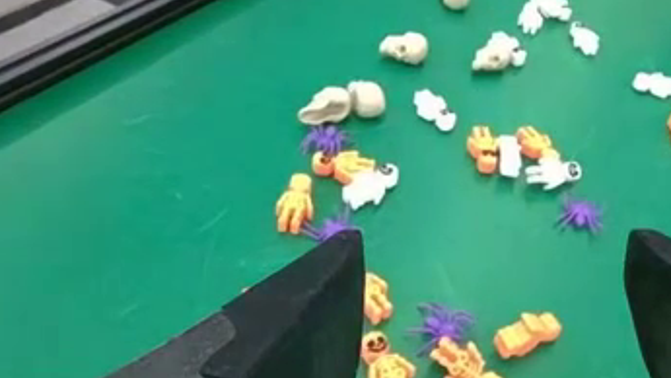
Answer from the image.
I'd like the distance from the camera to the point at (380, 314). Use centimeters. 31.8 cm
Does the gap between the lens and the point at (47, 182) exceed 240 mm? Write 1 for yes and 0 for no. 1
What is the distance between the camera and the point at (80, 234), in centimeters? 35.7 cm
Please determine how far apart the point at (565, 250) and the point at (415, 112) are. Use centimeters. 14.3 cm
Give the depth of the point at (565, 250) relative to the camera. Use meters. 0.353 m
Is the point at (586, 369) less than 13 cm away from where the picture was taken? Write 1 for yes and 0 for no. 0
